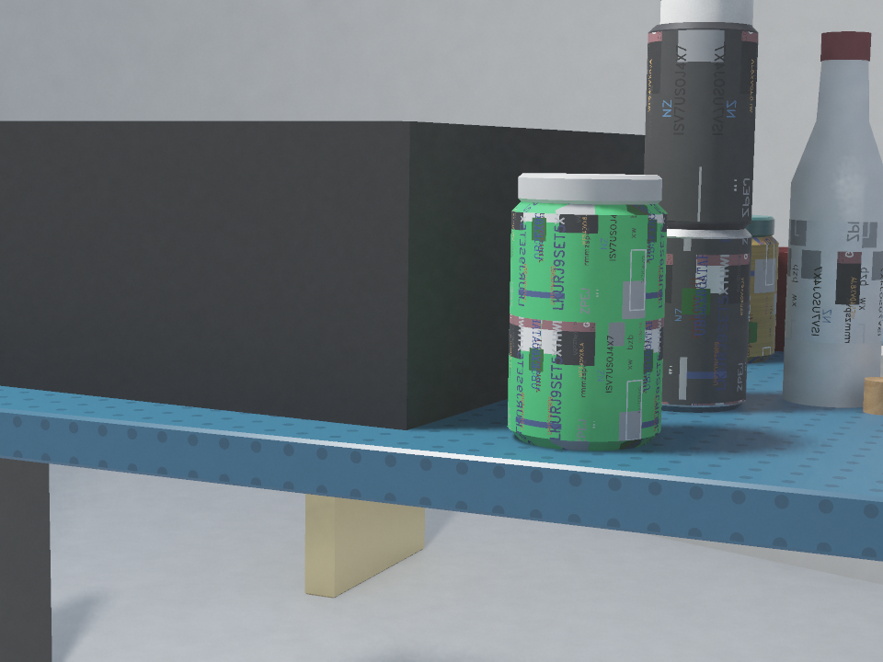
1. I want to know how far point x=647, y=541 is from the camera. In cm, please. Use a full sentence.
The camera sees point x=647, y=541 at a depth of 372 centimetres.
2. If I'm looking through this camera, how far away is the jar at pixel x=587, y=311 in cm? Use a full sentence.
In camera coordinates, the jar at pixel x=587, y=311 has a depth of 77 centimetres.
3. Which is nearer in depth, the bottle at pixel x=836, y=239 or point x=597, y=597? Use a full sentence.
Comparing how far the bottle at pixel x=836, y=239 and point x=597, y=597 are from the camera, the nearer is the bottle at pixel x=836, y=239.
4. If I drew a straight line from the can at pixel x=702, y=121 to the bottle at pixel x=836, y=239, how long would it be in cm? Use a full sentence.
Measured in 3D, the distance from the can at pixel x=702, y=121 to the bottle at pixel x=836, y=239 is 12 centimetres.
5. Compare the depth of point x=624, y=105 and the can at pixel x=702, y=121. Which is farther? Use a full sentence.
Given point x=624, y=105 and the can at pixel x=702, y=121, the farther one from the lens is point x=624, y=105.
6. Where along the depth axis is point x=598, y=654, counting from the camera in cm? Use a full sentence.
In camera coordinates, point x=598, y=654 has a depth of 286 centimetres.
